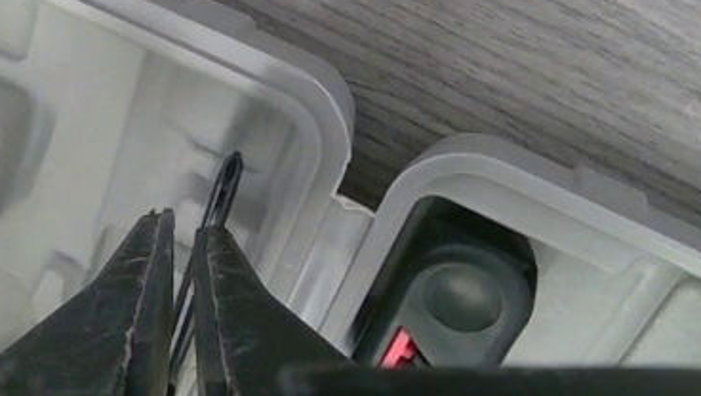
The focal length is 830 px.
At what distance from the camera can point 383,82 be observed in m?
0.17

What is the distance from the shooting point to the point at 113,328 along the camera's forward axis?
0.297 feet

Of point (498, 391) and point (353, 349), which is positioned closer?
point (498, 391)

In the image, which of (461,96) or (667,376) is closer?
(667,376)

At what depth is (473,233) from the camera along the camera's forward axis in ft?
0.51

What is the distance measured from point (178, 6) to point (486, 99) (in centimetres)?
6.1

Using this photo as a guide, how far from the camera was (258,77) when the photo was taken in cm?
14.6

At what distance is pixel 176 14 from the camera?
0.15 m

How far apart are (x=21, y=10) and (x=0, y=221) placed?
5.5 cm

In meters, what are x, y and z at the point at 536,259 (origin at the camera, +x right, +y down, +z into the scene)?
(0.034, 0.011, 0.166)

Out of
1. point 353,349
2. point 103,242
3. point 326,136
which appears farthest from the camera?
point 103,242

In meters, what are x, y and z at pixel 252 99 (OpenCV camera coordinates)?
(-0.020, -0.020, 0.167)

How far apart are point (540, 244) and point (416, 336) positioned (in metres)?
0.03

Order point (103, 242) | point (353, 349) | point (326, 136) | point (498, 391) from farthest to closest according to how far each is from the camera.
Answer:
point (103, 242)
point (353, 349)
point (326, 136)
point (498, 391)

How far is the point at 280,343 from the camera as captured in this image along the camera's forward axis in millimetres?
90

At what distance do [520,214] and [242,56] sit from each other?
55mm

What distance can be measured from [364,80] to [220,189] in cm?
3.8

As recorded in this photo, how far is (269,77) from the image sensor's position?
14.5 cm

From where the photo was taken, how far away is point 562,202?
0.471 ft

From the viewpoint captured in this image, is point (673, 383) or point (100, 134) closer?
point (673, 383)

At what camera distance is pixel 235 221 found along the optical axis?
17.6 cm

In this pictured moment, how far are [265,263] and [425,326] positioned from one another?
3.2cm

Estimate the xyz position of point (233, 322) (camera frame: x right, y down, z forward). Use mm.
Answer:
(-14, 14, 95)
